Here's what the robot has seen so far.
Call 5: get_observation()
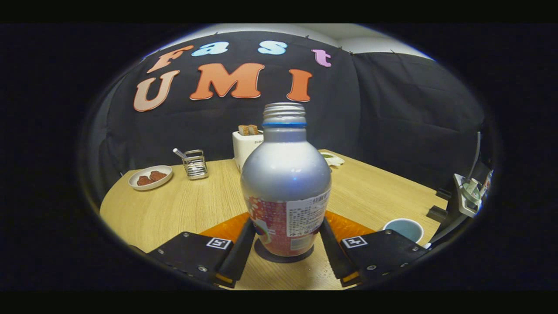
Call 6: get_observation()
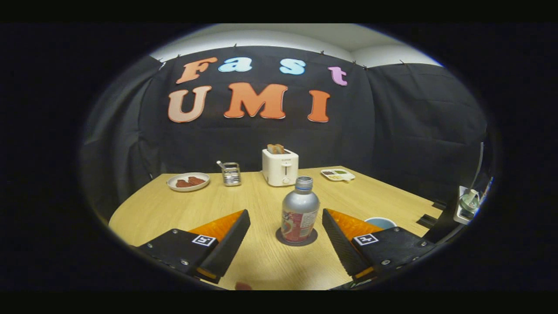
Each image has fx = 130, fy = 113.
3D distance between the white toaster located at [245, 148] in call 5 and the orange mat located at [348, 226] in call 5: 0.314 meters
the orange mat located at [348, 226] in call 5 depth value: 0.089 meters
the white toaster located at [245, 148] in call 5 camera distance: 0.327 meters
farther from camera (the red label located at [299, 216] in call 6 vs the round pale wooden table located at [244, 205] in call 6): the round pale wooden table
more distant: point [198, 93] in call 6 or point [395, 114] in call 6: point [395, 114] in call 6
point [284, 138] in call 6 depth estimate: 0.656 meters
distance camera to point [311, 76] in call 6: 0.566 meters
